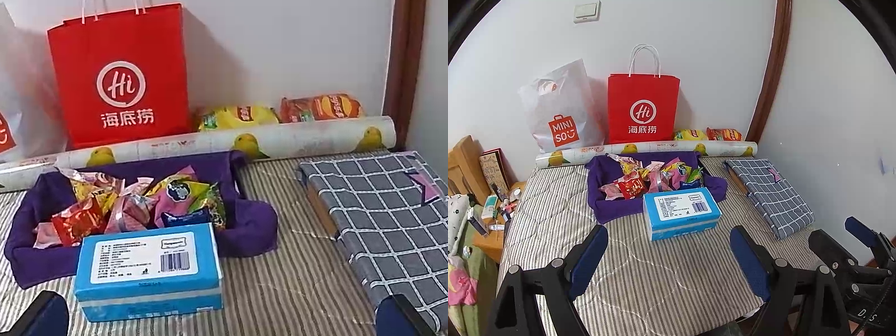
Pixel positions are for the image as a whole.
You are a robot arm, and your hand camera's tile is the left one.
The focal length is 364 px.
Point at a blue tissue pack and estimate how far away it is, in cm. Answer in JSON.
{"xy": [150, 270], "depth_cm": 36.7}
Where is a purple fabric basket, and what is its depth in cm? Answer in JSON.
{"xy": [26, 256], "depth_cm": 41.9}
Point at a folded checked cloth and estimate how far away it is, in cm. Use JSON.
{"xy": [410, 231], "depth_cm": 44.5}
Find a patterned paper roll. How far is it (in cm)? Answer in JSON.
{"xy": [180, 146], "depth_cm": 60.8}
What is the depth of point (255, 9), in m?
0.646
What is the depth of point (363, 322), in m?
0.362
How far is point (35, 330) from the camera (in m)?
0.087
